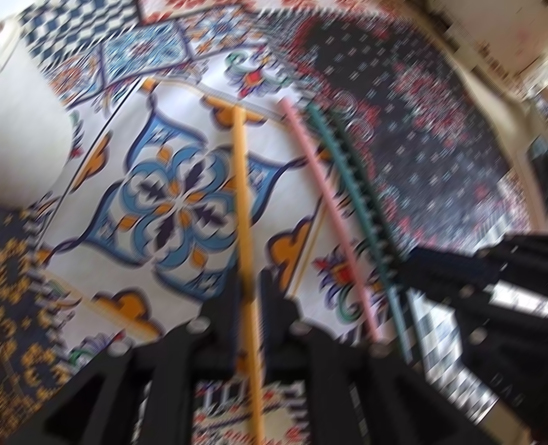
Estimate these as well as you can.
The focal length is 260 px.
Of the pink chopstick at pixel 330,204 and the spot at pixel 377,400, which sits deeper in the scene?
pink chopstick at pixel 330,204
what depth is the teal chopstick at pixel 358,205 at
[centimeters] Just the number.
14.5
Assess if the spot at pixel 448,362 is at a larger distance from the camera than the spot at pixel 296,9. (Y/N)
N
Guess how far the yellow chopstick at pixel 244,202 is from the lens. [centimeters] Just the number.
13.4
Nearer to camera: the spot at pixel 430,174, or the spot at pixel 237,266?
spot at pixel 237,266
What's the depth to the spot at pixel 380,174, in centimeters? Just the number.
15.9
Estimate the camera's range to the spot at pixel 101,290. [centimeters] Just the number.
11.1
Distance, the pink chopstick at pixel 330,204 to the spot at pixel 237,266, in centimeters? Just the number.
6.0
